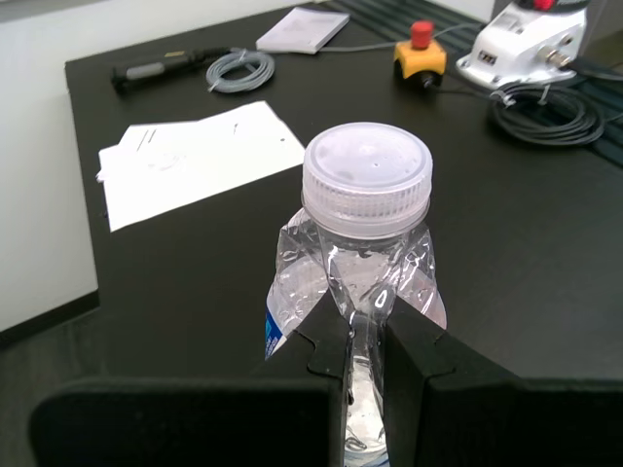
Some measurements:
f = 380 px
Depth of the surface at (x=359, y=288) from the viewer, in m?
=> 0.103 m
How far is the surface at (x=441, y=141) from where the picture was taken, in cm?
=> 57.1 cm
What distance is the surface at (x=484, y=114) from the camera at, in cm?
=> 61.6 cm
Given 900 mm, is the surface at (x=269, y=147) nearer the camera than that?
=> yep
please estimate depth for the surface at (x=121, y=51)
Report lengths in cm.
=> 91.5 cm
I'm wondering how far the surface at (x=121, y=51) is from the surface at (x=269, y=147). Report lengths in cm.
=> 60.8 cm
